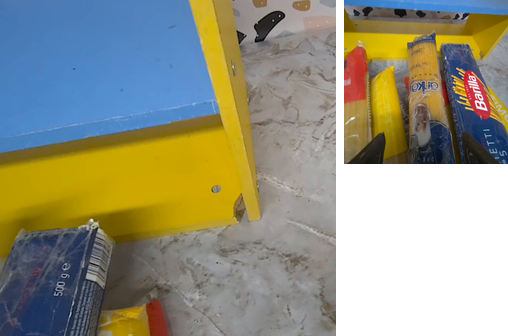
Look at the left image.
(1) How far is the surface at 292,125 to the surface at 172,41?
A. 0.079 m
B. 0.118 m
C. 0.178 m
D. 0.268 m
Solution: C
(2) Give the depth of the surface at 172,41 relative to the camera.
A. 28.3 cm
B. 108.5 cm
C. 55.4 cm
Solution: A
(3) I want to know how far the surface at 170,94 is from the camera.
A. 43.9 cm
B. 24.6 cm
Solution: B
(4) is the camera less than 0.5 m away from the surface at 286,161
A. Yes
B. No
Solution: A
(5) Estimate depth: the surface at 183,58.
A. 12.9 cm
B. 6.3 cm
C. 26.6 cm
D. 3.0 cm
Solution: C
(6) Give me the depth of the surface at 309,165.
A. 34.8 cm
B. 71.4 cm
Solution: A
